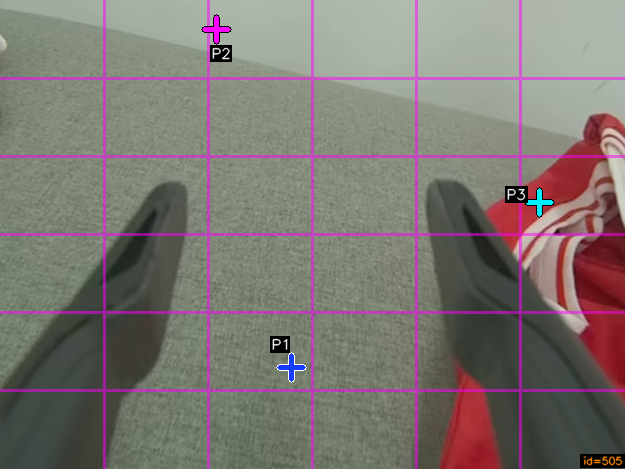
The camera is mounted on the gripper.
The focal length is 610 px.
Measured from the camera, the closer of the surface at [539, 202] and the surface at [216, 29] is the surface at [539, 202].
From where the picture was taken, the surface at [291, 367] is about 20.9 centimetres away.
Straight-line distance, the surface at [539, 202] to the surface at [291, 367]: 13.8 centimetres.
